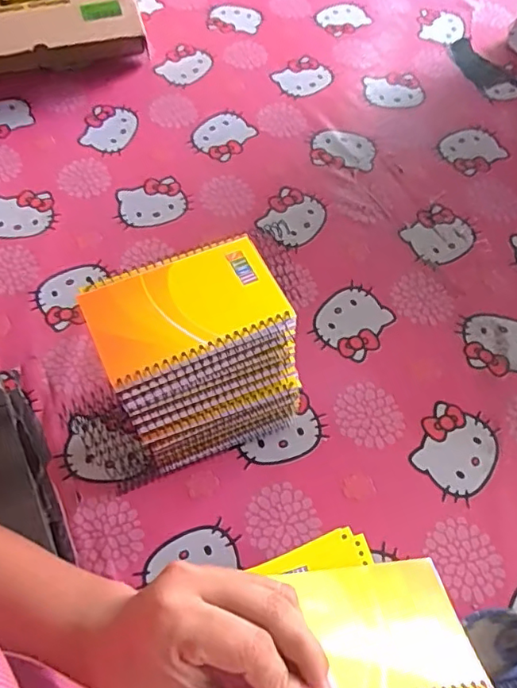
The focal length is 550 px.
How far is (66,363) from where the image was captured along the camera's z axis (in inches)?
21.35

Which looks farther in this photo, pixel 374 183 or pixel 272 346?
pixel 374 183

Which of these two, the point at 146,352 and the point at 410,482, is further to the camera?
the point at 410,482

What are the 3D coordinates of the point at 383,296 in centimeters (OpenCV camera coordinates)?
(13.3, -4.8, 58.5)

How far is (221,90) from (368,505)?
58.8 centimetres

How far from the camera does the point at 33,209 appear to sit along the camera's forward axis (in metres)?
0.654

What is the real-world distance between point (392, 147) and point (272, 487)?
0.473 m

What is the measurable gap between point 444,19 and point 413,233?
0.434 metres

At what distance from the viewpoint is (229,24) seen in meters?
0.855

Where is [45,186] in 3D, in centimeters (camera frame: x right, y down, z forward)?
(-25.5, -18.6, 67.5)

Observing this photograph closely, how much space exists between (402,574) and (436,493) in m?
0.168

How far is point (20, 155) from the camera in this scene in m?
0.705

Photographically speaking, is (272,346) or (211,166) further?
(211,166)

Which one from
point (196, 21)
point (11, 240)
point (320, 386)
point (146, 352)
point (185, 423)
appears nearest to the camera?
point (146, 352)

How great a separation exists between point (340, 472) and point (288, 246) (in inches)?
10.38

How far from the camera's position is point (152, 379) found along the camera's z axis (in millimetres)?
361

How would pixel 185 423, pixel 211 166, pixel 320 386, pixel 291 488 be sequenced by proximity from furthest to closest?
pixel 211 166 > pixel 320 386 > pixel 291 488 > pixel 185 423

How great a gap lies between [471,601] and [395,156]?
0.524 m

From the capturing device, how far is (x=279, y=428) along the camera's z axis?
1.645 ft

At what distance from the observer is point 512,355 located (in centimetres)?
54.6

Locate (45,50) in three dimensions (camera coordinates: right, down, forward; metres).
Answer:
(-0.268, -0.367, 0.724)

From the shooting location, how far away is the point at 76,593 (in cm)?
28.6

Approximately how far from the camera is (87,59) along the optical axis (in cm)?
77.3
